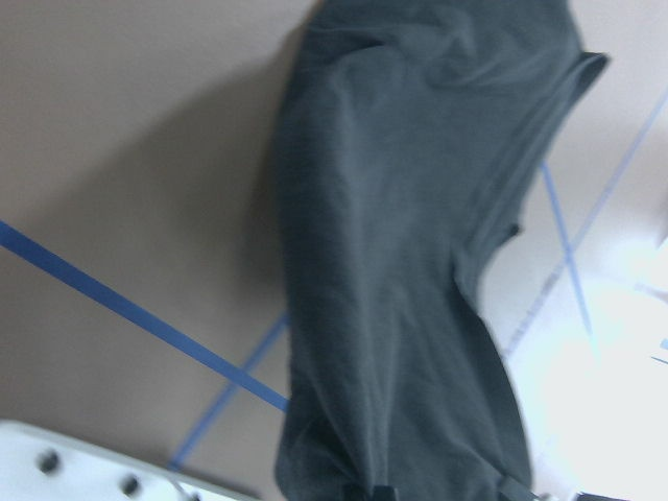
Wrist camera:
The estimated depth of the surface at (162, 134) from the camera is 0.236 m.
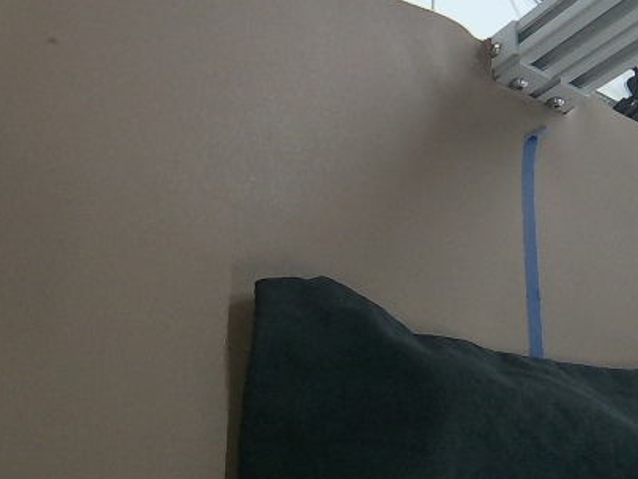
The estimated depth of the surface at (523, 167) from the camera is 0.448 m.
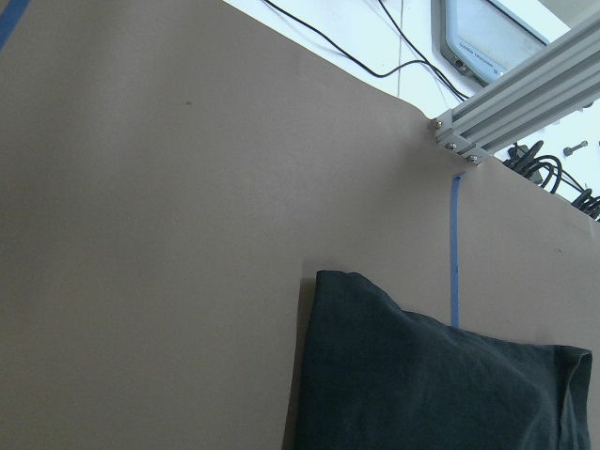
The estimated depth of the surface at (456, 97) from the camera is 0.717 m.
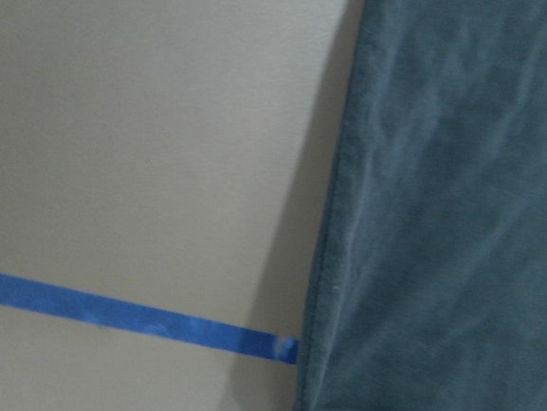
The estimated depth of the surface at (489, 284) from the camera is 0.207 m.
